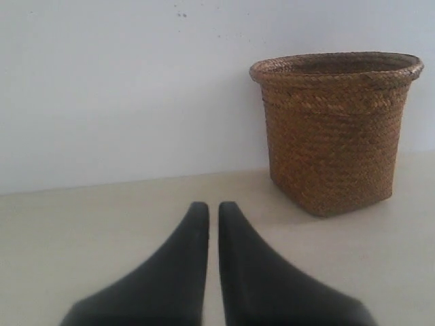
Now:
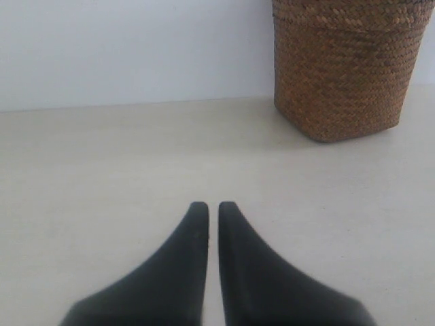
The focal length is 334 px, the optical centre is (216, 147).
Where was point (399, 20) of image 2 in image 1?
[377, 104]
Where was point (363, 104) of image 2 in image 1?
[355, 179]
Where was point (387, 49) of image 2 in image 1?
[370, 129]
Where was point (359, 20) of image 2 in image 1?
[340, 105]
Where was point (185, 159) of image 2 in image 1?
hidden
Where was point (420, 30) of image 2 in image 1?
[398, 111]
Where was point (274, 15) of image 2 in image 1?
[263, 100]
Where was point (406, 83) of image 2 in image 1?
[393, 157]
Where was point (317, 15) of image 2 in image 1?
[302, 101]
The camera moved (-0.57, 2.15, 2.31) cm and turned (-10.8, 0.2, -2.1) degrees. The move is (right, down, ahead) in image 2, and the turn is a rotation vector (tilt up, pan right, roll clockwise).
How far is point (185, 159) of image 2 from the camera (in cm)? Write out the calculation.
Match in image 1: hidden, so can't triangulate
Estimated depth: about 49.3 cm
